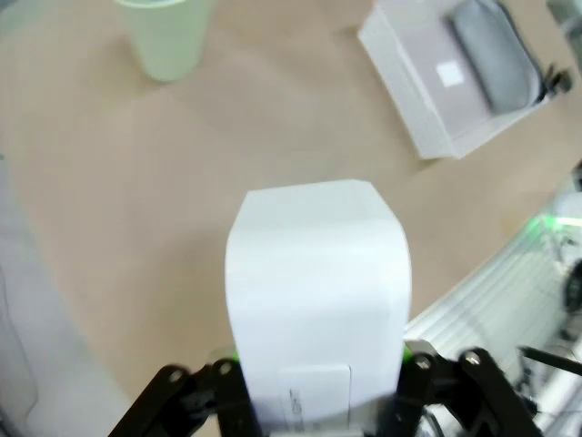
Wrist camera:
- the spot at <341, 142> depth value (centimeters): 39
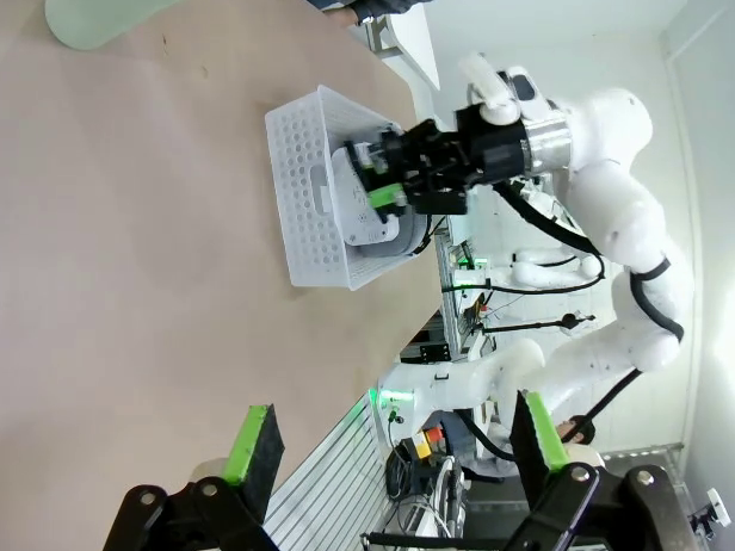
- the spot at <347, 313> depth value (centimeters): 59
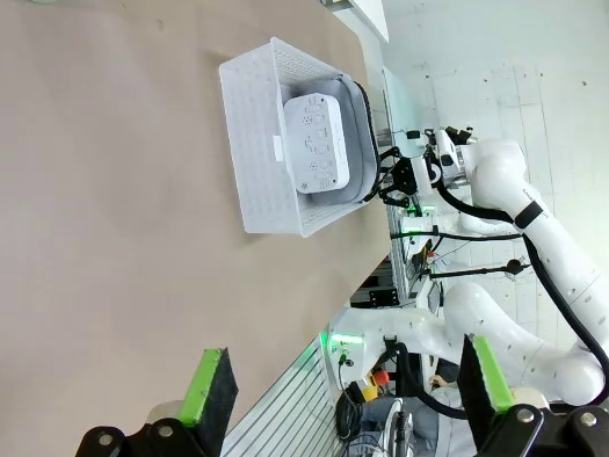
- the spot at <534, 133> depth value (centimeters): 307
